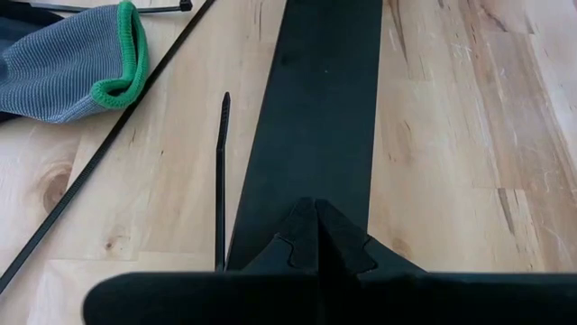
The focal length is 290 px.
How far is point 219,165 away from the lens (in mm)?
167

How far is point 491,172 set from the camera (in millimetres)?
180

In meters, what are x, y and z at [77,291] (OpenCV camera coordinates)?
(-0.103, 0.061, 0.139)

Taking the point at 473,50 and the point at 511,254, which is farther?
the point at 473,50

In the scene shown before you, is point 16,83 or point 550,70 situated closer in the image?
point 16,83

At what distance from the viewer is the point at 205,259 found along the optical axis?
5.87 inches

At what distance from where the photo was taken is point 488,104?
198mm

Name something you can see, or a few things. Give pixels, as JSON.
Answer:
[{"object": "rail", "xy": [315, 118]}]

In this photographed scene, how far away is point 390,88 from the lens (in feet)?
0.640

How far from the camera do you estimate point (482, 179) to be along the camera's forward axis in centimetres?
17.8

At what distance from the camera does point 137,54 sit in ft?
0.573

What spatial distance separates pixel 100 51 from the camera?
16.9 cm

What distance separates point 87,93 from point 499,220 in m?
0.248

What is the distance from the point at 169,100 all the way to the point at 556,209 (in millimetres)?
245

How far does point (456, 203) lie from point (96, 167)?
0.678 ft

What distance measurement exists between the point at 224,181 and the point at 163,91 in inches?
2.78

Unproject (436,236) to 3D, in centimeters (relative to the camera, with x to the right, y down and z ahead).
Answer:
(8.2, 4.0, 16.4)

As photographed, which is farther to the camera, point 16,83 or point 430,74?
point 430,74
